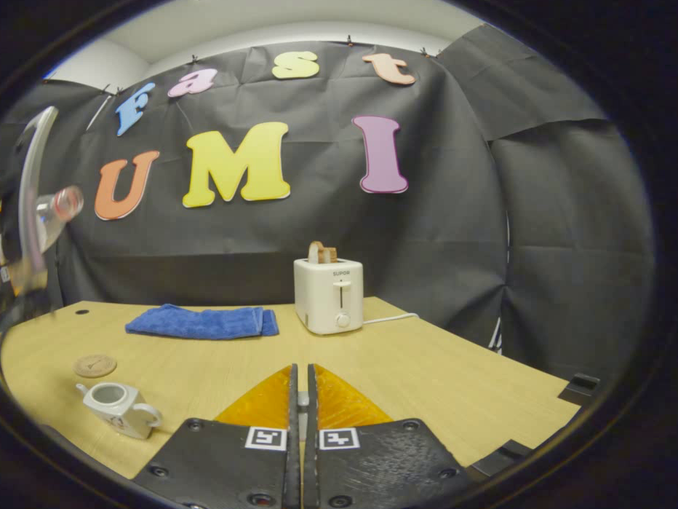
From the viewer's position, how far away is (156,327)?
40.5 cm

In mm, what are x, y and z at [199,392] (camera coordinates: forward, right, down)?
(230, -181, 208)

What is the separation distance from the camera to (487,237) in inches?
28.20

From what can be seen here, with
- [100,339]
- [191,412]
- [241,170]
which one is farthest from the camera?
[241,170]

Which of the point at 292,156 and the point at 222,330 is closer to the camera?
the point at 222,330

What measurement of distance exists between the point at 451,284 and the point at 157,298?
1029 millimetres

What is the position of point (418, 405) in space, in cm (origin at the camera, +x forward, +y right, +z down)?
(22.0, 10.5, 19.6)

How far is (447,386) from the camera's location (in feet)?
0.842

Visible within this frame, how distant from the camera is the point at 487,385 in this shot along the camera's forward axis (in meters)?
0.237

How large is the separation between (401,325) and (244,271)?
19.55 inches

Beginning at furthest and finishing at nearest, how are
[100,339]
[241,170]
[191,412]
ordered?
[241,170]
[100,339]
[191,412]

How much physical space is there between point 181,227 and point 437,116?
1.023m

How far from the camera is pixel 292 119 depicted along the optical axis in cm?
70.3

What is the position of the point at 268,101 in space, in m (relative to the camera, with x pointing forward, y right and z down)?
(0.699, -0.226, -0.658)

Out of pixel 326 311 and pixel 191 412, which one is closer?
pixel 191 412

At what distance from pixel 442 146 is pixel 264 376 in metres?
0.901

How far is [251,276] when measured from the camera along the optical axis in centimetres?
71.5

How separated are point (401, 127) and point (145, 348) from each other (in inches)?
39.80

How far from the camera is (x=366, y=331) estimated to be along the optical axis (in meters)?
0.503

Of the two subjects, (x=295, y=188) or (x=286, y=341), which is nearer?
(x=286, y=341)

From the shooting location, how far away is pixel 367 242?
0.751 metres

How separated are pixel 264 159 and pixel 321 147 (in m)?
0.186

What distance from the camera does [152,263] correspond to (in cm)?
65.1
